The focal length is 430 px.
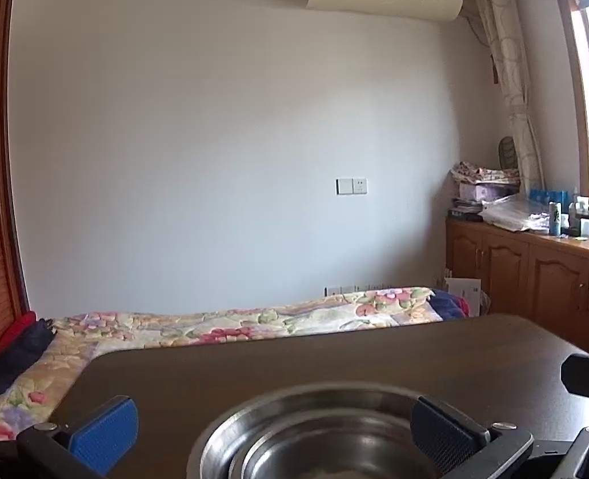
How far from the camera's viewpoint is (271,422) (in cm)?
25.9

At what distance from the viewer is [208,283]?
226.8cm

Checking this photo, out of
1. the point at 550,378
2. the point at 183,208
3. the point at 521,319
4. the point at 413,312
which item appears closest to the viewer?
the point at 550,378

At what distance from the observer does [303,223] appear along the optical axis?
7.582ft

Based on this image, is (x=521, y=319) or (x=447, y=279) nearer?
(x=521, y=319)

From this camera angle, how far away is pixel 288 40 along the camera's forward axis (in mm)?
2182

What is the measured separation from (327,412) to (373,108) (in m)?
2.239

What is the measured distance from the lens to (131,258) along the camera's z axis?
218.9 centimetres

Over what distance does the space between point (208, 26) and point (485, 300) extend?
2.063m

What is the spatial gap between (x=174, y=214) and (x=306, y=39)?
1200 mm

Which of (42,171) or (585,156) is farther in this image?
(42,171)

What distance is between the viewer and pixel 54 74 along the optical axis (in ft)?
6.554

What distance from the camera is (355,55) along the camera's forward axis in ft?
7.361

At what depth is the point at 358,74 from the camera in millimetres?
2259

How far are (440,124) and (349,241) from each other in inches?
35.11

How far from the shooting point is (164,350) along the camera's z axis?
1.879ft

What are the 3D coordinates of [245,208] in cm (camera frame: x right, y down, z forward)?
(-25.4, -16.6, 225.5)

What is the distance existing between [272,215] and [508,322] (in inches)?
68.46

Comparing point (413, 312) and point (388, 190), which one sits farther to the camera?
point (388, 190)

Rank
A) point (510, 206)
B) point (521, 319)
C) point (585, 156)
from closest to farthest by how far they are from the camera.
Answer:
point (521, 319) < point (585, 156) < point (510, 206)

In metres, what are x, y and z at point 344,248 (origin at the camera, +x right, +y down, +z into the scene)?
(0.277, 0.050, 2.361)

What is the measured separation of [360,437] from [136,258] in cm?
213.5

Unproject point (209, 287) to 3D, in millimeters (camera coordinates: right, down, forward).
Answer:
(-455, 253, 2270)
